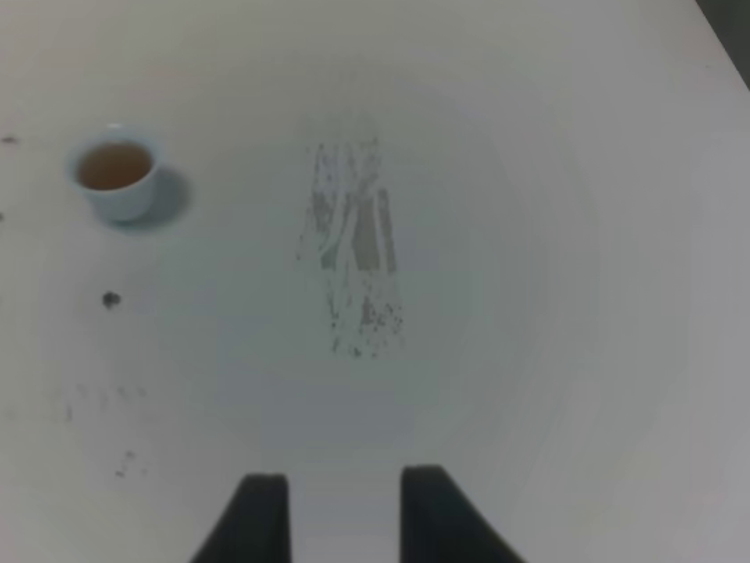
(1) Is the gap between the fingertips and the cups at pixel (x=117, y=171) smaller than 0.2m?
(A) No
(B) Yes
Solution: (A)
